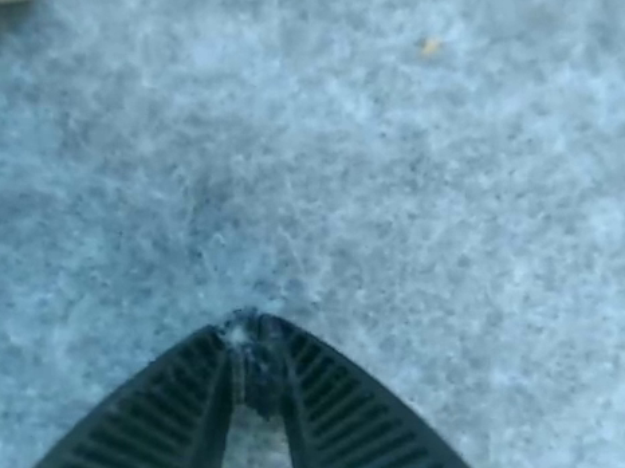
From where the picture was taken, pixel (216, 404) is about 102 millimetres away.
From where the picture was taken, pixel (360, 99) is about 113 millimetres away.
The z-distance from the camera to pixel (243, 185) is 115 millimetres.
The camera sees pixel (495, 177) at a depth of 115 millimetres.
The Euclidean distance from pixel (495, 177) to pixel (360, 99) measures 30 millimetres.
